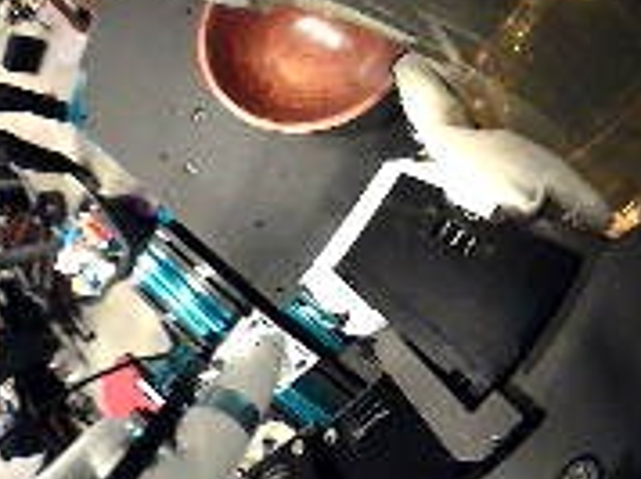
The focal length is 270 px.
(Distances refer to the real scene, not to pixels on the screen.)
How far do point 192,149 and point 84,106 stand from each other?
275 millimetres

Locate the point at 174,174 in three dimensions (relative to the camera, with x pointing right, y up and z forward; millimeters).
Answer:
(-201, 92, 347)

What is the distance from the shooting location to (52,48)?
1.294m

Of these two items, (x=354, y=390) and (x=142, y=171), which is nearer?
(x=142, y=171)

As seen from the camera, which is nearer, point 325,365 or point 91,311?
point 325,365

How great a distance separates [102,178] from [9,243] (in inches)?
70.95

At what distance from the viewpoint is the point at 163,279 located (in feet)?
1.723

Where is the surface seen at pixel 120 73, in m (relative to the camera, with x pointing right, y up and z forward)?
(-0.305, 0.270, 0.321)

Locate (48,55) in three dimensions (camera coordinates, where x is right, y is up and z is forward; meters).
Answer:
(-2.226, 1.618, 1.316)

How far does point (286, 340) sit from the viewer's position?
0.517 m

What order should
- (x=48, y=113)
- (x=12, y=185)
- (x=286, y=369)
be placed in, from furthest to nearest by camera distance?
(x=12, y=185)
(x=48, y=113)
(x=286, y=369)

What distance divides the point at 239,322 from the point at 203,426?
8.71 inches

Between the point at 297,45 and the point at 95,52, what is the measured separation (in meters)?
0.386

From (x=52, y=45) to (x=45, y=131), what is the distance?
81.1 centimetres

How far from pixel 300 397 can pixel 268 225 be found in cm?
45.4

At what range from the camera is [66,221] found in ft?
5.258

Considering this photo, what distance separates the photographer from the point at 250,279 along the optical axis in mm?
366

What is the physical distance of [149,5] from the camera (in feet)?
0.939

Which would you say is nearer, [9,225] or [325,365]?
[325,365]

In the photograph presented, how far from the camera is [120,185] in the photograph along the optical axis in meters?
1.456

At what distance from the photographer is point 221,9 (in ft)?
0.682

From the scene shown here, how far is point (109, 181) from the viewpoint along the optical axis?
1.467 m

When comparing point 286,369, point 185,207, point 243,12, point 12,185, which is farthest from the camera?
point 12,185
